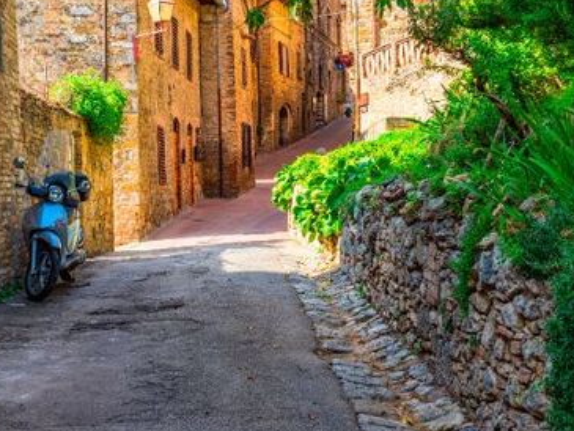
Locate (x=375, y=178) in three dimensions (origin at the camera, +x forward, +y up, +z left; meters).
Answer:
(10.64, 0.41, -0.97)

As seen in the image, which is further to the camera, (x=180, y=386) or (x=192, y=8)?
(x=192, y=8)

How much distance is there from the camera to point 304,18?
684cm

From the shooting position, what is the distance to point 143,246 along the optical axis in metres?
16.3

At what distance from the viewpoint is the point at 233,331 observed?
294 inches

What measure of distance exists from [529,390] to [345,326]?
4.11 m

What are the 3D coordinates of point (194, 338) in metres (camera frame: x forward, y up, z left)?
(7.13, -0.93, 0.70)

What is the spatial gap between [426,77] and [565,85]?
33.5ft

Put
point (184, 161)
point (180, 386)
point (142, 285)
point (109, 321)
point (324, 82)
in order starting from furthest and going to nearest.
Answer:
point (324, 82)
point (184, 161)
point (142, 285)
point (109, 321)
point (180, 386)

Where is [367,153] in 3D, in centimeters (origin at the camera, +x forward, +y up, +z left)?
(1268, 83, -105)

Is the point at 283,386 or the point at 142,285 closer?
the point at 283,386

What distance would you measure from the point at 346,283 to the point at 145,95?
29.2 feet

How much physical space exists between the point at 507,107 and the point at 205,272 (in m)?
6.12

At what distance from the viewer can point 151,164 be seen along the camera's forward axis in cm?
1845

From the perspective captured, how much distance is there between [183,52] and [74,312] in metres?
14.5

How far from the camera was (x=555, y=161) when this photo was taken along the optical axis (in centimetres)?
444

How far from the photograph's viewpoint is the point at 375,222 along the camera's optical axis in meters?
8.43

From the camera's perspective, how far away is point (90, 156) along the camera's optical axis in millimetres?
14274

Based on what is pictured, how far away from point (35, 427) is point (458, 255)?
2455mm

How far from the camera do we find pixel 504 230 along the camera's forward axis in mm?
4529

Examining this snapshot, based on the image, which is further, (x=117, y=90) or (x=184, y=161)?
(x=184, y=161)

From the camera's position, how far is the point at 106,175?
15363 mm

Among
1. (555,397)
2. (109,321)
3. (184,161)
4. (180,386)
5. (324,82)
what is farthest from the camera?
(324,82)
